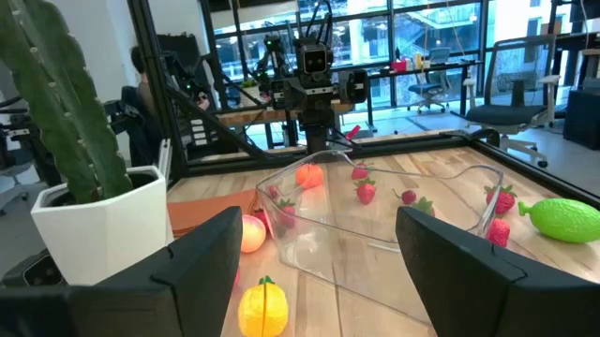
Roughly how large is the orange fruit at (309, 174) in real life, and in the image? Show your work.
Physical size ≈ 3.9 cm
Endpoints: (309, 164), (309, 187)
Size in pixels = 187 − 164 = 23 px
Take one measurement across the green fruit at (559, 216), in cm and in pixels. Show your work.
Physical size ≈ 4.9 cm
Endpoints: (559, 198), (559, 239)
Size in pixels = 239 − 198 = 41 px
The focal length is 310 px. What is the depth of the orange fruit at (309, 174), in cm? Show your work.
Depth = focal length × physical size ÷ size in pixels = 310 × 3.9 ÷ 23 = 52.6 cm
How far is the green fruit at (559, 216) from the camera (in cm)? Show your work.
Depth = focal length × physical size ÷ size in pixels = 310 × 4.9 ÷ 41 = 37.0 cm
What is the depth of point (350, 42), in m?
3.72
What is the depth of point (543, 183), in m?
0.51
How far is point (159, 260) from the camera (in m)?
0.07
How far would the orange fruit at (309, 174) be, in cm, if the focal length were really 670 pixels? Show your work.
Depth = focal length × physical size ÷ size in pixels = 670 × 3.9 ÷ 23 = 113.6 cm
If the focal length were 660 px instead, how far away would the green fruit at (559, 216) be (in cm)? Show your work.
Depth = focal length × physical size ÷ size in pixels = 660 × 4.9 ÷ 41 = 78.9 cm
